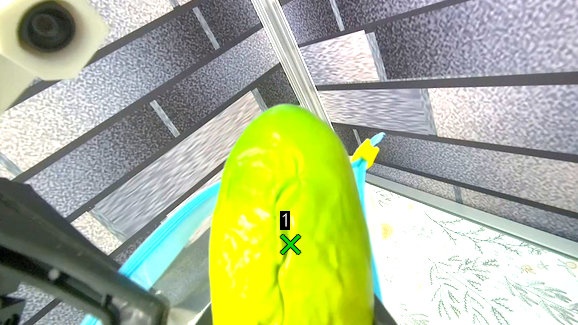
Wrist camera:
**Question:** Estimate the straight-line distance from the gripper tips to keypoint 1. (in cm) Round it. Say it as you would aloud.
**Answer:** four centimetres

